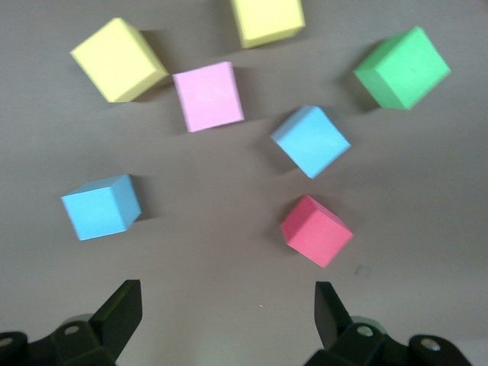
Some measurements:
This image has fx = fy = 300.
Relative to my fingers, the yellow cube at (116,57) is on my left.
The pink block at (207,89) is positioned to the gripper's left.
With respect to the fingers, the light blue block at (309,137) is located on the right.
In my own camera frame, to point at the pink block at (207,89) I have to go up.
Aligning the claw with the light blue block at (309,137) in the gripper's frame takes 0.081 meters right and 0.102 meters up.
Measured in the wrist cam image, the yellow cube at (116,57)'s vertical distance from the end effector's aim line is 0.182 meters up.
